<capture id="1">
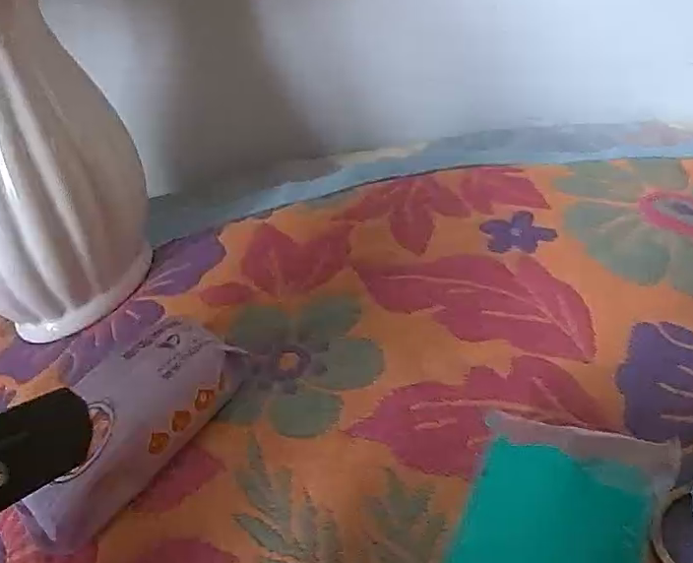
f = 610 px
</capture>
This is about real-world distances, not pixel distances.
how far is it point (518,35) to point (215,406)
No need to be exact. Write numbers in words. Twenty-six centimetres.
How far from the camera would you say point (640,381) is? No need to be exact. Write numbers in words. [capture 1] Sixteen centimetres.
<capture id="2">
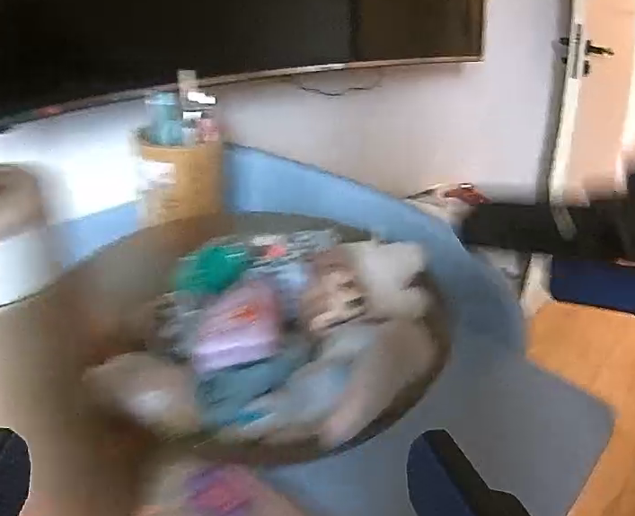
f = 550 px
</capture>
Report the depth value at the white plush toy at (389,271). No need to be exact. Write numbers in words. Thirty-nine centimetres.
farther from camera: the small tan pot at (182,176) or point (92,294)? The small tan pot at (182,176).
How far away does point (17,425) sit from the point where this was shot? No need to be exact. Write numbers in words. Eighteen centimetres.
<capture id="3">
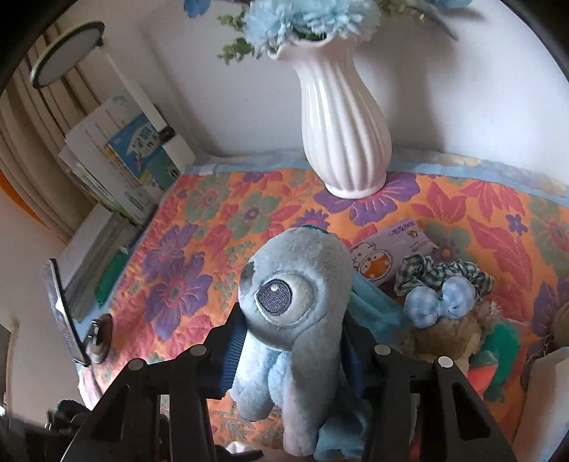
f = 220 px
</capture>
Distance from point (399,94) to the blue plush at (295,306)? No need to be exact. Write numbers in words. Thirty-one centimetres.
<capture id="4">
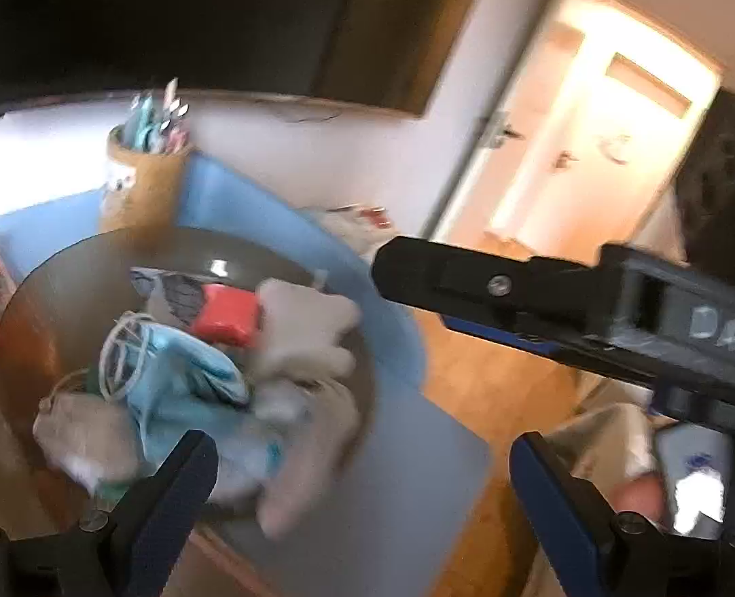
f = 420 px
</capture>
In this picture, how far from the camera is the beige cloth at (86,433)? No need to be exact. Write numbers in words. Sixteen centimetres.
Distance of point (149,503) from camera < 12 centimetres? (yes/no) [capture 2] No.
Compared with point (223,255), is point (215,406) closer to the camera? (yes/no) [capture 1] Yes.
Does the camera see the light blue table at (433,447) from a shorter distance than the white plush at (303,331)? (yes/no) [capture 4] No.
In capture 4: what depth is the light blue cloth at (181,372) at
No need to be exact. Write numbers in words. Twenty centimetres.
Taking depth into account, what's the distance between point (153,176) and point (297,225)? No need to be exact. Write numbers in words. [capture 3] Thirty-eight centimetres.
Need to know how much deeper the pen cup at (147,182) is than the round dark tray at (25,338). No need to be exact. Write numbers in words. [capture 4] Fifteen centimetres.
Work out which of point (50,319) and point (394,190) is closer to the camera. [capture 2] Point (50,319).
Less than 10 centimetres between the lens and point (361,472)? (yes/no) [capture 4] No.
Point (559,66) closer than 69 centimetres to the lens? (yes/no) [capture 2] No.
